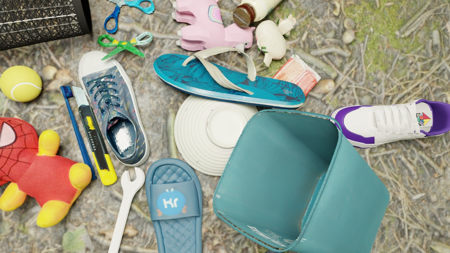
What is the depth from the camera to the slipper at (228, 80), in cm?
59.3
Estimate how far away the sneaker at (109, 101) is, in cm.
59.3
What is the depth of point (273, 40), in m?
0.63
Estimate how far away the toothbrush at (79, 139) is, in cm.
61.1
